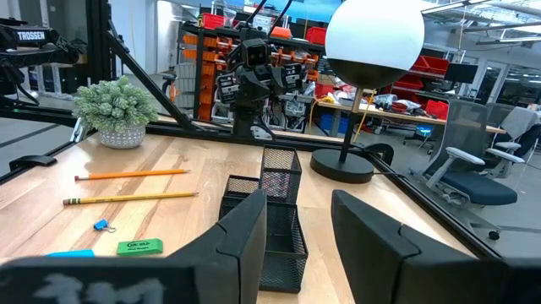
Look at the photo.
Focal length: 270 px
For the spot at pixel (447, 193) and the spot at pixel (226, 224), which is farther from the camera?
the spot at pixel (447, 193)
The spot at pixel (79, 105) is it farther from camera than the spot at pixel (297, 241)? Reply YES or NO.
YES
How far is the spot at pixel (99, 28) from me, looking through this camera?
61.6 cm
